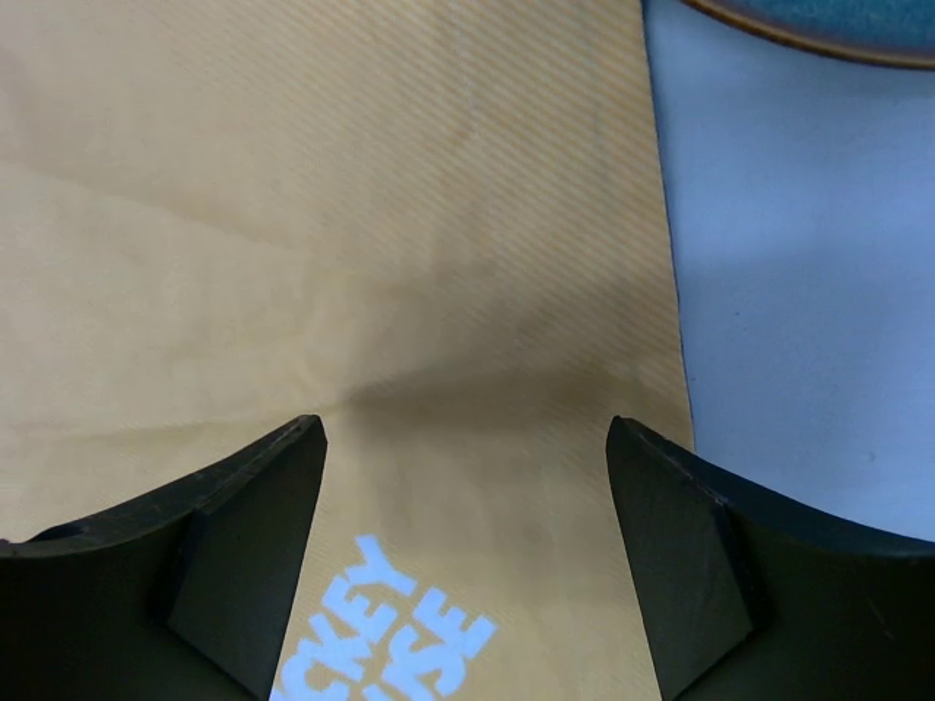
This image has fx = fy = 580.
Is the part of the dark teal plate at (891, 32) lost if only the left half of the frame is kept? yes
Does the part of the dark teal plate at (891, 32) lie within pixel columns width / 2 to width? yes
